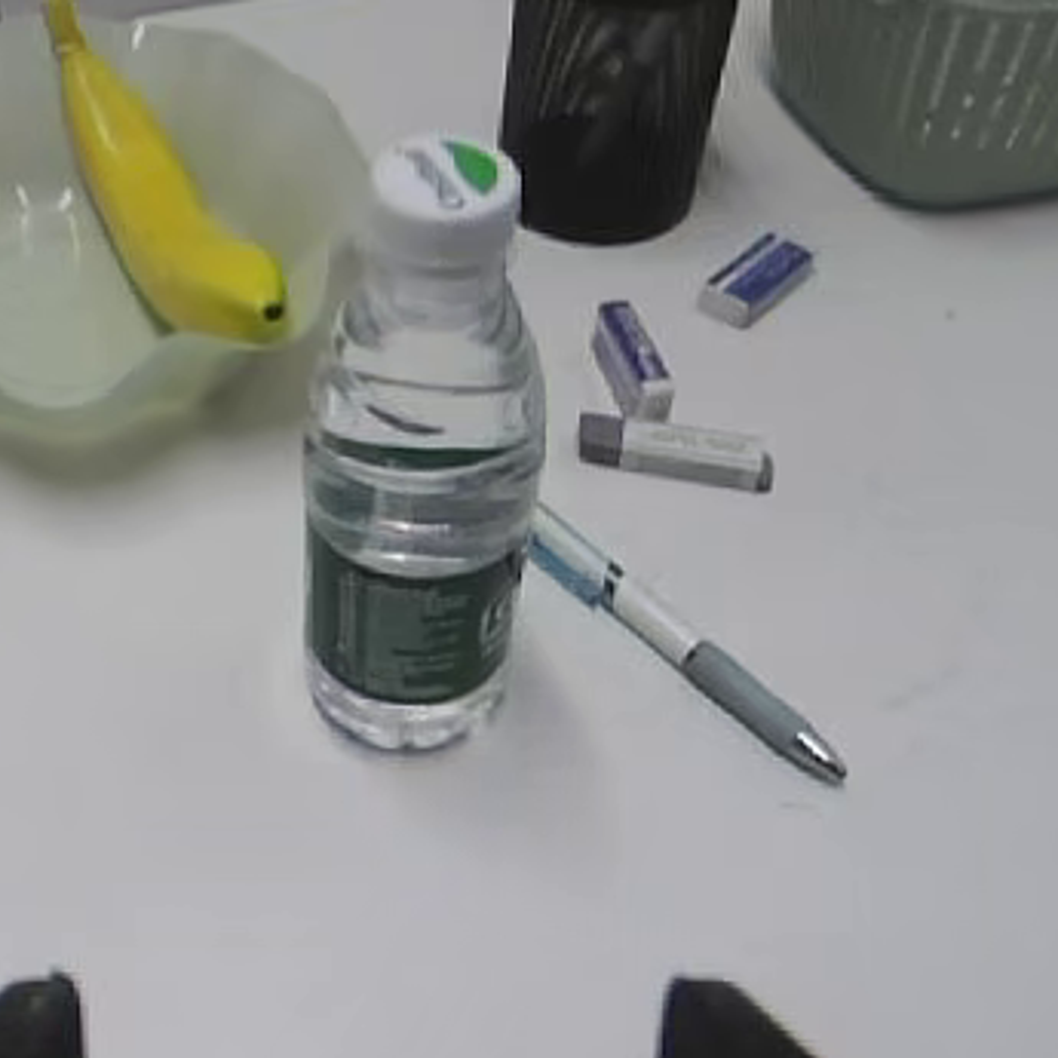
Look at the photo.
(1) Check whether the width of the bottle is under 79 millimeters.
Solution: Yes
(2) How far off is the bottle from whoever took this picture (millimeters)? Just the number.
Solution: 342
